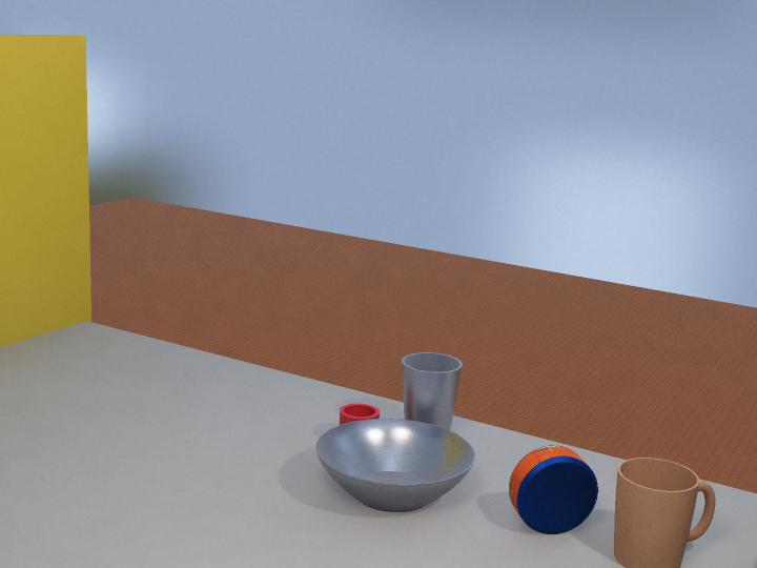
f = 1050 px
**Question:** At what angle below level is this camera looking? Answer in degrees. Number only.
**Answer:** 15

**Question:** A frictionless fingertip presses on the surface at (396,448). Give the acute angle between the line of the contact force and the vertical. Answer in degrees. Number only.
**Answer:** 48

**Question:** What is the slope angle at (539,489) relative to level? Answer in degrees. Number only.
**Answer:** 90

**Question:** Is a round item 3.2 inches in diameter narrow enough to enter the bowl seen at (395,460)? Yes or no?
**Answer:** yes

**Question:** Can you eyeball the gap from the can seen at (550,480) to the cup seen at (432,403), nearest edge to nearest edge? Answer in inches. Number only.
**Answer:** 6.4

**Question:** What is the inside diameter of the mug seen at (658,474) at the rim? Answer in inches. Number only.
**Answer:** 2.8

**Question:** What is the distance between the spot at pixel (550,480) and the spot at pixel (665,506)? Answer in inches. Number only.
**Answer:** 4.6

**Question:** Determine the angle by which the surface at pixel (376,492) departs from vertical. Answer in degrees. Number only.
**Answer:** 34

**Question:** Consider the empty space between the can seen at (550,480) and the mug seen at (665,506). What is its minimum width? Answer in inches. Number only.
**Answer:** 1.1

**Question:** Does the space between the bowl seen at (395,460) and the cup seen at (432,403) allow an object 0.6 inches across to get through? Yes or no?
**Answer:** yes

